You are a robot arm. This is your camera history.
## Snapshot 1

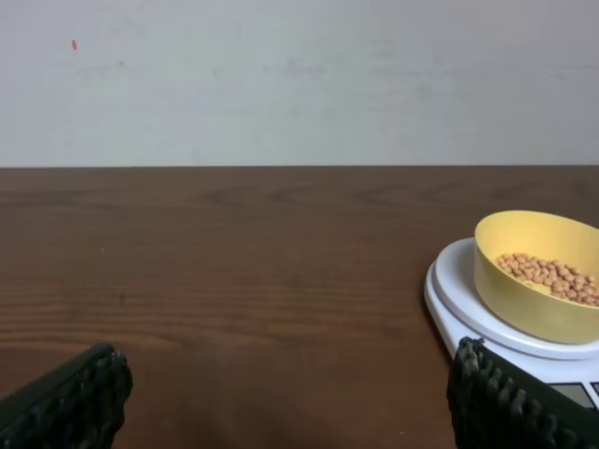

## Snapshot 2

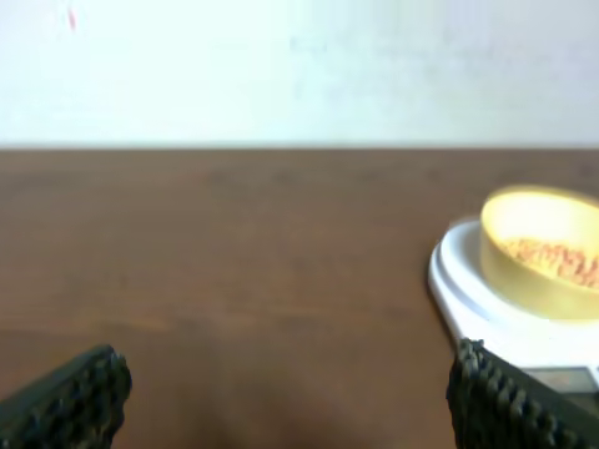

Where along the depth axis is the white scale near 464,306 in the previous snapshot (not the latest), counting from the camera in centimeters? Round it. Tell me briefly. Somewhere near 31 cm.
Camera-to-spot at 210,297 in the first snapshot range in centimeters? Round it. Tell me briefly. 36 cm or so.
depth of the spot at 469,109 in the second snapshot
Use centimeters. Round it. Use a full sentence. The spot at 469,109 in the second snapshot sits about 61 cm away.
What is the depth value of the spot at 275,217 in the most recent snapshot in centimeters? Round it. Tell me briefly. Depth: 44 cm.
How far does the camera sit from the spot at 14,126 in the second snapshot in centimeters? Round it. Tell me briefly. Roughly 54 cm from the viewpoint.
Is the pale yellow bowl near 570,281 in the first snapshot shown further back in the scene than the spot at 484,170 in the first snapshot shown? no
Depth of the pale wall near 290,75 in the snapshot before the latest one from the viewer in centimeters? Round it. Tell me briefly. 55 cm.
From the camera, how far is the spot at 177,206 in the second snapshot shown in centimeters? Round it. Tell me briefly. 45 cm from the camera.
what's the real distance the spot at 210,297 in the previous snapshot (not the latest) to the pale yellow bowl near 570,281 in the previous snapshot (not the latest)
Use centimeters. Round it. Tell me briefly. Roughly 30 cm in a straight line.
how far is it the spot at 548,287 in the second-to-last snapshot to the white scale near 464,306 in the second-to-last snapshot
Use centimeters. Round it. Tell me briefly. Around 7 cm, point to point.
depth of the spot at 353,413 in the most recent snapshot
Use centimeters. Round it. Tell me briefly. About 25 cm.
